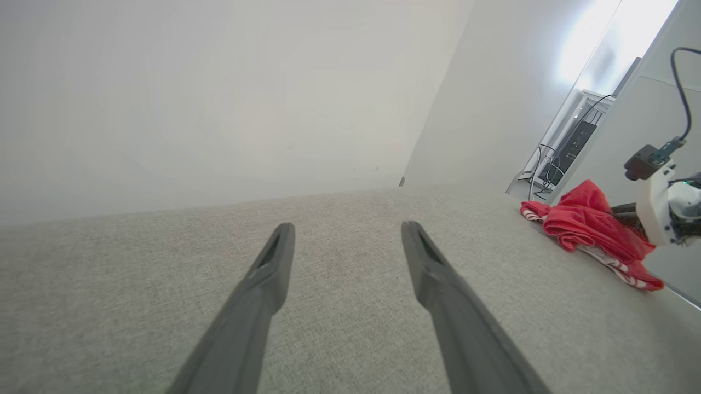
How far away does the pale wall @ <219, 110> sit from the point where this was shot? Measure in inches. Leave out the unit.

13.9

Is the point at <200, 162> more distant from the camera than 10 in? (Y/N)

Y

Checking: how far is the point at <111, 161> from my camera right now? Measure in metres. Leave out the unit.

0.307

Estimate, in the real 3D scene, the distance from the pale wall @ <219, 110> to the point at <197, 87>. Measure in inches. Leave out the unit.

1.5

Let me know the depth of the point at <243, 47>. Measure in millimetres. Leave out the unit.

331

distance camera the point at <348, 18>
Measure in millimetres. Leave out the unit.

393

